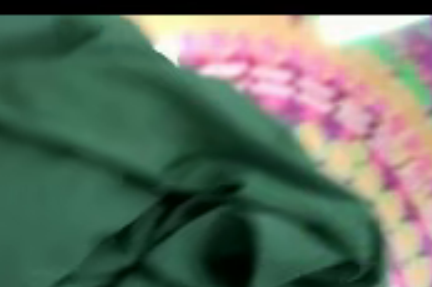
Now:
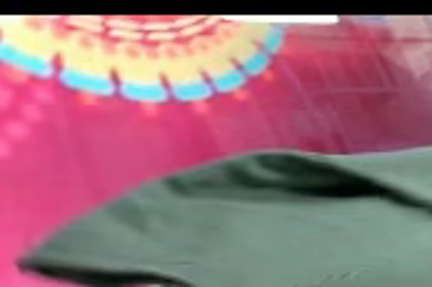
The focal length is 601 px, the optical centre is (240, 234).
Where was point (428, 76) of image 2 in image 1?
out of view
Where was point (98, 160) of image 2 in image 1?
out of view
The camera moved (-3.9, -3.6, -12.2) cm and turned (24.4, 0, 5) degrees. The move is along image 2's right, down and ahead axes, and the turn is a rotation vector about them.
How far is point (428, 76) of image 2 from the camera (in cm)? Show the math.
Match in image 1: out of view, so can't triangulate
Depth ~ 101.7 cm
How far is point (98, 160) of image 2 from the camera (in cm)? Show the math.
Match in image 1: out of view, so can't triangulate
Depth ~ 59.6 cm
